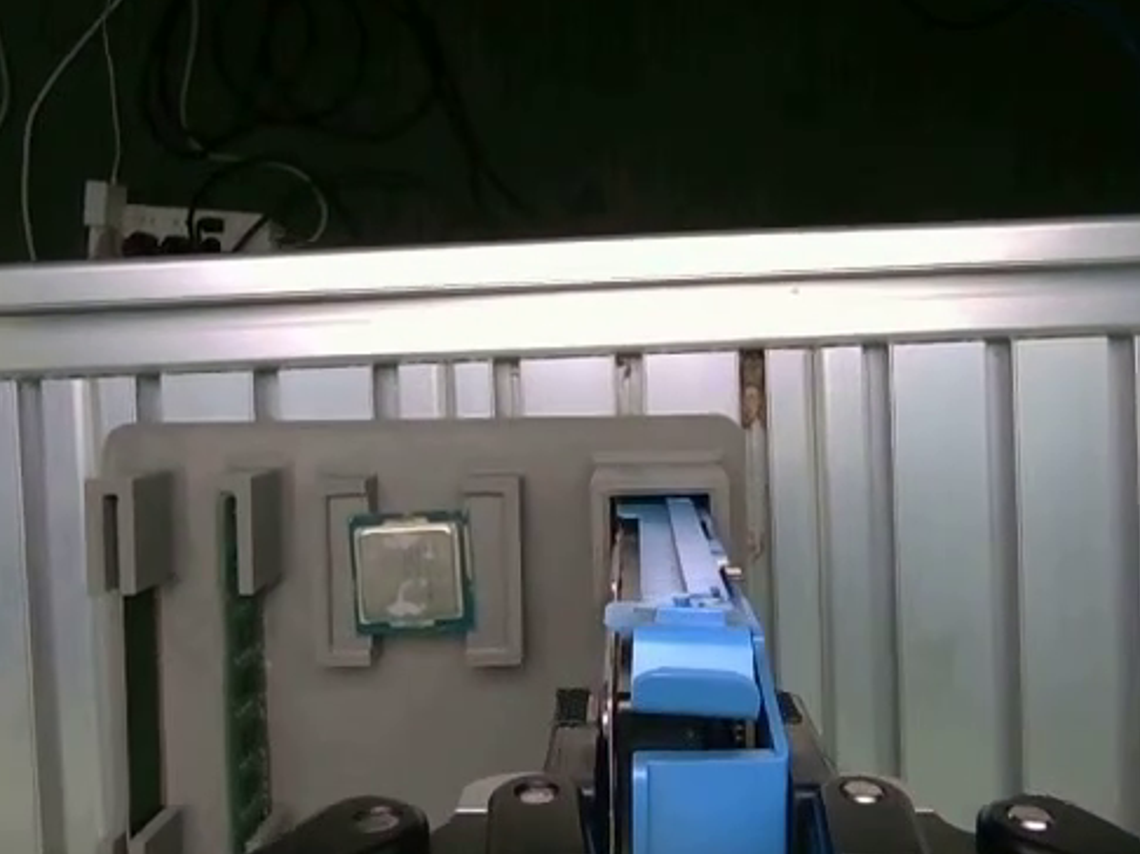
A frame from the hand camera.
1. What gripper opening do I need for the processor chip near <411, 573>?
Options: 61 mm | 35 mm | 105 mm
35 mm
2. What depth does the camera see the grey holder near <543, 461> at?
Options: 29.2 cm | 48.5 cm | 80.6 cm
29.2 cm
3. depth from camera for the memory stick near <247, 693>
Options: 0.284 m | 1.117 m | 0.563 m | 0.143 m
0.284 m
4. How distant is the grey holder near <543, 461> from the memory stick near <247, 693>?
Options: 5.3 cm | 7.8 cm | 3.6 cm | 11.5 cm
11.5 cm
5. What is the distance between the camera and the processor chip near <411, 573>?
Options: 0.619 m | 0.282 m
0.282 m
